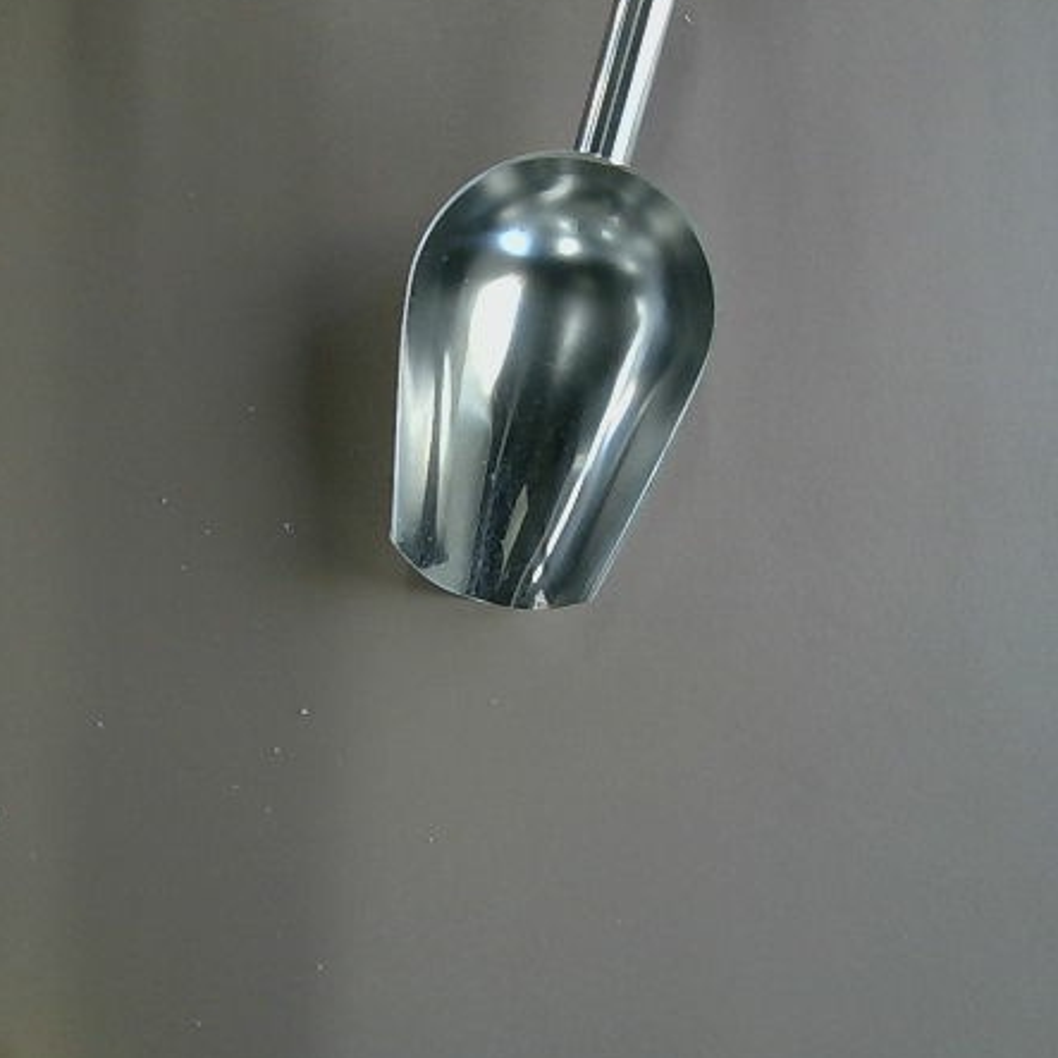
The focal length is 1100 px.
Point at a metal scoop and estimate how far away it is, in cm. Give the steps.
Pixel: (560, 283)
Opposite edges: (418, 248), (710, 277)
Size in the image = √((710 - 418)² + (277 - 248)²) = 293 px
Actual size ≈ 9.0 cm
Distance from the camera = focal length × actual size / size in the image = 1100 × 9.0 / 293 = 33.8 cm
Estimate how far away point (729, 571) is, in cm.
37.5
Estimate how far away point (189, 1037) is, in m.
0.372
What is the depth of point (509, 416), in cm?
35.6
